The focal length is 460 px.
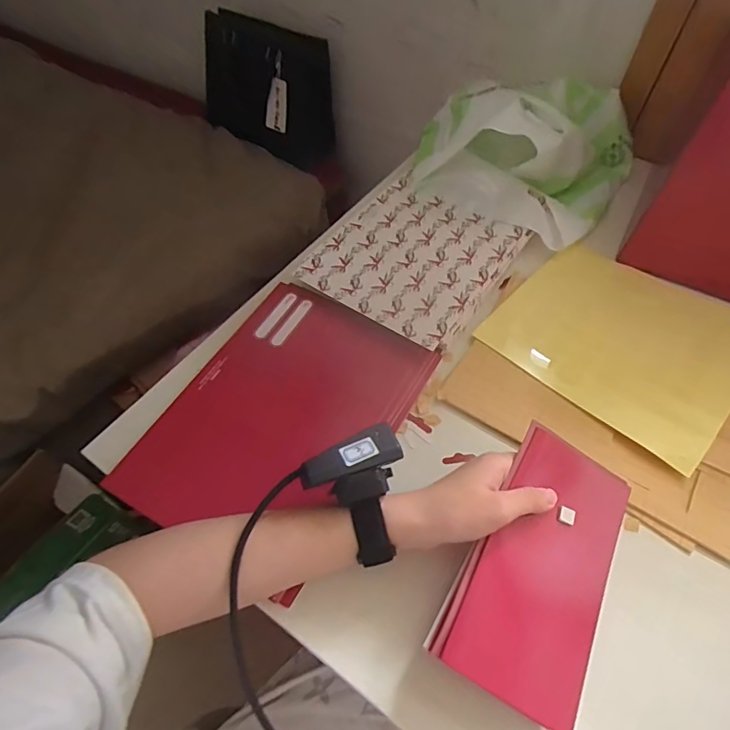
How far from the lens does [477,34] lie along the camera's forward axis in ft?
2.31

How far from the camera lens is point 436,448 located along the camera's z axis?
1.338ft

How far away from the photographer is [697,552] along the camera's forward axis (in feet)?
1.16

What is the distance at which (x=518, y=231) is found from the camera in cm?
52.1

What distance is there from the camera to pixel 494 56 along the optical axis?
702 millimetres

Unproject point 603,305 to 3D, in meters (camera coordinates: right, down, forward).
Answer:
(0.257, -0.064, 0.494)

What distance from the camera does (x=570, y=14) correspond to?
0.62 meters

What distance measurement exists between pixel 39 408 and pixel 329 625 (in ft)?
1.59

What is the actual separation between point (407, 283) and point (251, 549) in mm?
298

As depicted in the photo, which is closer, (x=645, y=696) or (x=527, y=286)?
(x=645, y=696)

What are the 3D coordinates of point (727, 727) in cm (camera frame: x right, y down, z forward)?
(23.5, 23.5, 29.7)

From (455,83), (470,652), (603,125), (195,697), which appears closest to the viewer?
(470,652)

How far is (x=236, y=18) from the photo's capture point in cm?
78.7

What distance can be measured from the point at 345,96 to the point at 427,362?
2.109ft

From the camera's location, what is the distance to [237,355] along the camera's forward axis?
44.6 centimetres

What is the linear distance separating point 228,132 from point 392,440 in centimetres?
81.7

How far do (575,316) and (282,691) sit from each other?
463 mm

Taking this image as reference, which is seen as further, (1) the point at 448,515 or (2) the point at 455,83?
(2) the point at 455,83

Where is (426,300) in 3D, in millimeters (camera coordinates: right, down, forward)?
(62, -65, 464)

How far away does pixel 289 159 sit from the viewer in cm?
86.7

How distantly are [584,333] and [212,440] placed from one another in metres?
0.39

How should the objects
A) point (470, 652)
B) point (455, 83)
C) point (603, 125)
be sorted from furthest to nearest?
point (455, 83) > point (603, 125) > point (470, 652)

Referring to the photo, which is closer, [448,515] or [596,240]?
[448,515]
